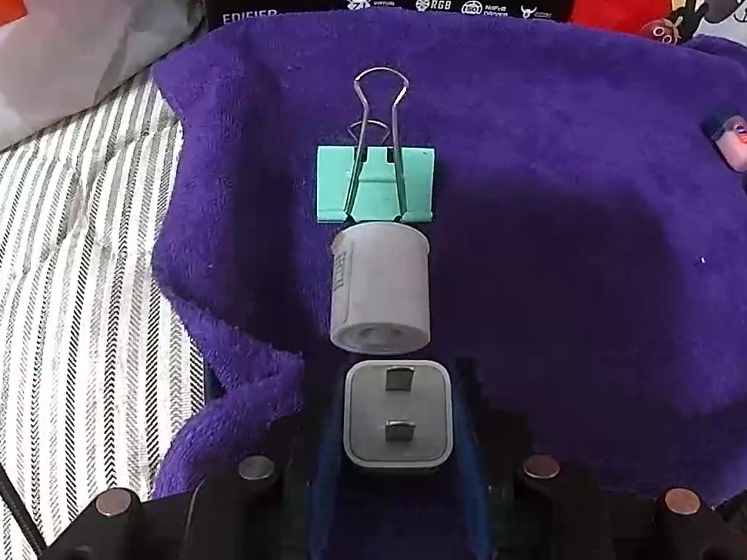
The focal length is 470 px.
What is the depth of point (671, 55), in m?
0.22
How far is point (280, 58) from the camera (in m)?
0.18
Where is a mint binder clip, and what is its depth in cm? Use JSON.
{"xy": [362, 183], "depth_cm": 16.2}
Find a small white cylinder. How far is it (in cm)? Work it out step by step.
Pixel: (379, 280)
Edge pixels: (331, 288), (428, 288)
Size in pixels = 428 - 331 = 97 px
True size ≈ 2.7 cm
Depth = focal length × true size / size in pixels = 470 × 2.7 / 97 = 13.1 cm
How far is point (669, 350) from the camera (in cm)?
15.6
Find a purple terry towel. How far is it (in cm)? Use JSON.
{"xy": [615, 283], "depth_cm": 16.8}
